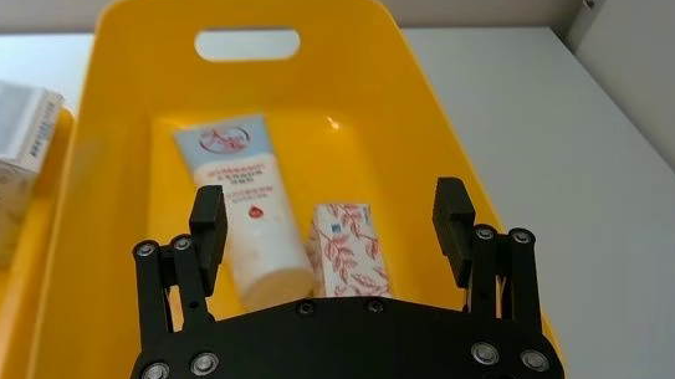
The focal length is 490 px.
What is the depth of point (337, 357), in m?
0.107
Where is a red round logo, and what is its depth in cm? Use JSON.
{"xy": [229, 138], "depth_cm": 33.1}
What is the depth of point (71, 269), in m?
0.192
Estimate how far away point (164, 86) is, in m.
0.345
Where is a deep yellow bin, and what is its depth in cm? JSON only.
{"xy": [361, 132], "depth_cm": 37.4}
